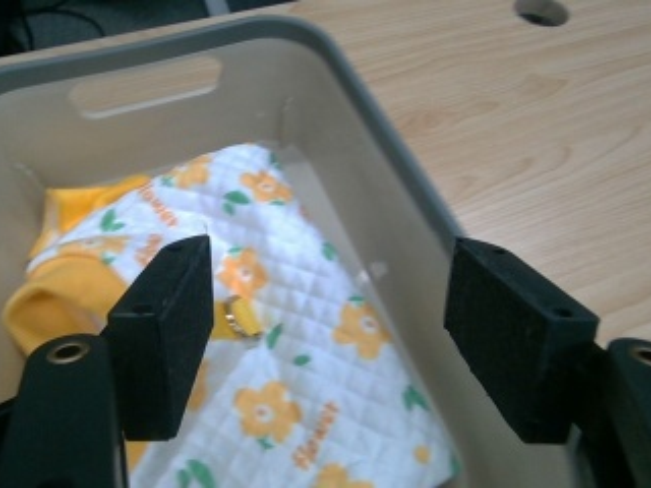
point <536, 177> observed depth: 312 millimeters.
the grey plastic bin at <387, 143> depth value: 200 millimeters.
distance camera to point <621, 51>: 393 millimeters.
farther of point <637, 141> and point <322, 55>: Point <637, 141>.
